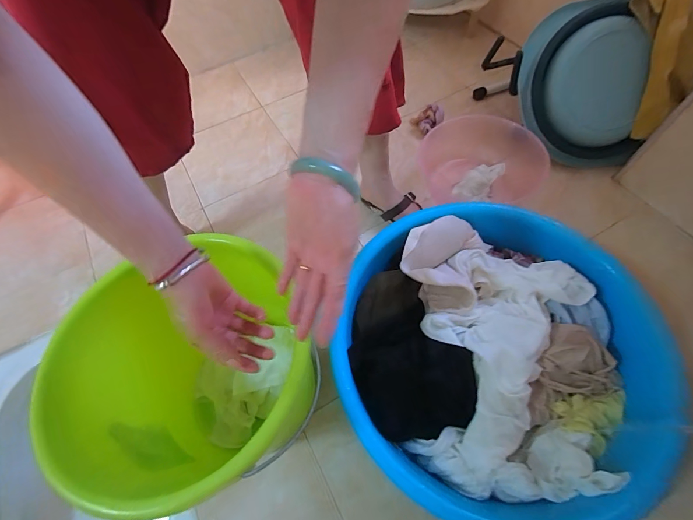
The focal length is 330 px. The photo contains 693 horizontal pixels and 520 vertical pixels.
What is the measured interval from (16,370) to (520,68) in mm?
1354

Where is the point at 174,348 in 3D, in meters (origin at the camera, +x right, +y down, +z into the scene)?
(-0.341, 0.175, 0.649)

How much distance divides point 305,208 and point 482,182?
620 mm

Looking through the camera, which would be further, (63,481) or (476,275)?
(476,275)

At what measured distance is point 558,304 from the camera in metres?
0.508

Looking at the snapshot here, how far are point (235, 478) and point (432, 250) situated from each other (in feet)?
1.313

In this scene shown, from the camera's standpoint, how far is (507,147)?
2.809ft

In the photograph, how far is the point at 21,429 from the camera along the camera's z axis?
0.692 metres

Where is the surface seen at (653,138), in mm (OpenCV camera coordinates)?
(680, -269, 725)

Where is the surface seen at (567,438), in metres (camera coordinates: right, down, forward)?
(0.313, 0.252, 0.462)

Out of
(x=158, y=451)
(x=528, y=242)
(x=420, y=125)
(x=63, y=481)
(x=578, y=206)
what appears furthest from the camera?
(x=420, y=125)

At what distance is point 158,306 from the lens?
2.156 feet

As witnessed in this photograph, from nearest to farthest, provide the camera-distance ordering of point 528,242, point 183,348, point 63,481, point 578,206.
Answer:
1. point 63,481
2. point 528,242
3. point 183,348
4. point 578,206

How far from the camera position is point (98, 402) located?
1.434 feet

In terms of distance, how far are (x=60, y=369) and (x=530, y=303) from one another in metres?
0.637

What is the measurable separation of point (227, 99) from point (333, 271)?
1041mm

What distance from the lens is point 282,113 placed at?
1051 mm

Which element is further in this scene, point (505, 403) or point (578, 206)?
point (578, 206)

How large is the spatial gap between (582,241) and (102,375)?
782 millimetres

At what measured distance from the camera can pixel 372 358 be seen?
1.668 ft

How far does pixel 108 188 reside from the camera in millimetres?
296

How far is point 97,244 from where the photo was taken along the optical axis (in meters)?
0.839

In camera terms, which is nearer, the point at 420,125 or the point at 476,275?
the point at 476,275
